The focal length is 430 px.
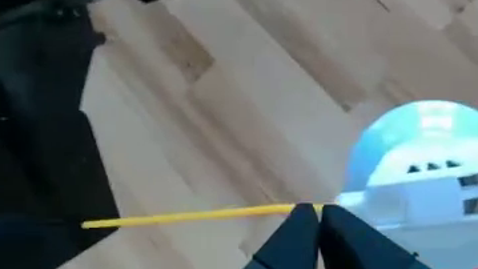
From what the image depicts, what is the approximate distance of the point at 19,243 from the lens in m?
0.204

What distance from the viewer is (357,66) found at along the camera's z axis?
323 mm

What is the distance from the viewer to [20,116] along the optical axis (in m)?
0.204

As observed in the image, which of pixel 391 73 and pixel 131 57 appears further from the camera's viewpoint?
pixel 131 57

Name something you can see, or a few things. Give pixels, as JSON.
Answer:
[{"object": "thin yellow straw", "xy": [187, 217]}]

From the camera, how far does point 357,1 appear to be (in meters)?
0.327

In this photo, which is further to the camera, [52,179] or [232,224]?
[232,224]

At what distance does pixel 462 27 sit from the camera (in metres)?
0.297

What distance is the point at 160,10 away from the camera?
0.392m

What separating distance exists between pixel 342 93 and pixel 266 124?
0.213 ft

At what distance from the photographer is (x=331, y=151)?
1.071 ft

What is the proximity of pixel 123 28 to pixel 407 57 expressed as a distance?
0.249 metres

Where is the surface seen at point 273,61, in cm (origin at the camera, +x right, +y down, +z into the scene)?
(2.9, -5.8, 34.9)

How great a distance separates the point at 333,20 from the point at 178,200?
7.64 inches

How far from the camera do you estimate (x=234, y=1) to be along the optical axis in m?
0.366

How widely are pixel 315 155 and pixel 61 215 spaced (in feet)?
0.603

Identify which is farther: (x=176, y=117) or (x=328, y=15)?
(x=176, y=117)

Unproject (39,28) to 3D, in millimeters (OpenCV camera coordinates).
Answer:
(-86, -46, 199)
